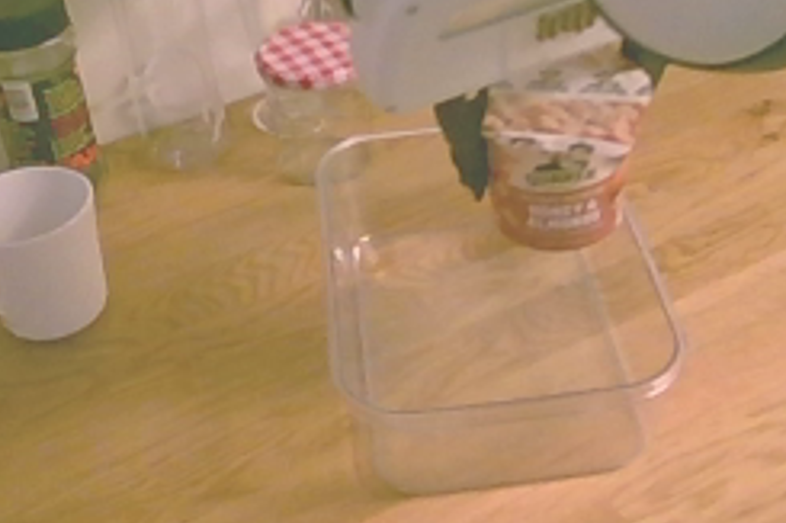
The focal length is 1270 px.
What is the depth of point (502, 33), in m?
0.55
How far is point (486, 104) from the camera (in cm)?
60.0
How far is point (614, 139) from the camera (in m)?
0.67
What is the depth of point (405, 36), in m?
0.53
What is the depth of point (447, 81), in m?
0.56
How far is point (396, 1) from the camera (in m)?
0.52
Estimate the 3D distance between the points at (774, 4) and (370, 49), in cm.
21.8
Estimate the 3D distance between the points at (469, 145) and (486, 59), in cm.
6.7
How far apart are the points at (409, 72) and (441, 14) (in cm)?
3.2
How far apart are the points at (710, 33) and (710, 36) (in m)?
0.001
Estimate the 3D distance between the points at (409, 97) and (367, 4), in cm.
5.2
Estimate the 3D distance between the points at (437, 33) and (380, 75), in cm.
3.0
